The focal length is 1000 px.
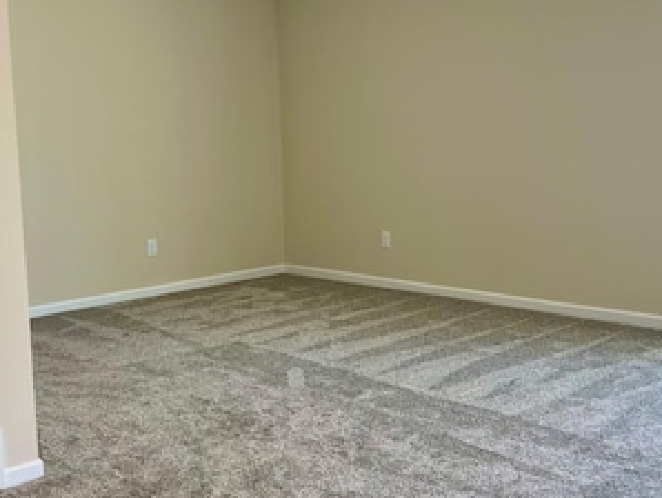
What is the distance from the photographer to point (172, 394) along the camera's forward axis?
473 cm

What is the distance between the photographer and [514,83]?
6245 mm

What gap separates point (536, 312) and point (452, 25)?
1.94 metres

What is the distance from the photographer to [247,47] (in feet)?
24.9

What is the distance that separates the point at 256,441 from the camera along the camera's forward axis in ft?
13.3

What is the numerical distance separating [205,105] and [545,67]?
8.40 ft

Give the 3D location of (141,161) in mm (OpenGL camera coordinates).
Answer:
(-1320, 610, -7033)

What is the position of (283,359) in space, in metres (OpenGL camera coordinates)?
(-0.25, -0.58, -5.30)

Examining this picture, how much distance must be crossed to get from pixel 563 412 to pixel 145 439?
176cm

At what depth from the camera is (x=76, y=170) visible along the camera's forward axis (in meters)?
6.72

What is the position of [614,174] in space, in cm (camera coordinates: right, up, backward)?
(165, 43, -582)

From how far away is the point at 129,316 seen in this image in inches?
255

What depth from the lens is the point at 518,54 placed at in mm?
6192

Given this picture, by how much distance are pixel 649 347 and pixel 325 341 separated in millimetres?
1770

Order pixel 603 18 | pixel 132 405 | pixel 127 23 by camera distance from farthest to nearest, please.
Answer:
pixel 127 23, pixel 603 18, pixel 132 405

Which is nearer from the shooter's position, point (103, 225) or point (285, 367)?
point (285, 367)

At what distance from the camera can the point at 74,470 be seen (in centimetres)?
380

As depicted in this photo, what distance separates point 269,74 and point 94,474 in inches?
181

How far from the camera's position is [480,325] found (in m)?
5.96

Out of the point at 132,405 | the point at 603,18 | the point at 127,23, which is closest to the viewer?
the point at 132,405

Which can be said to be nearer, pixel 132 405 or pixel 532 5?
pixel 132 405

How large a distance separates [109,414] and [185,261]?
9.79ft
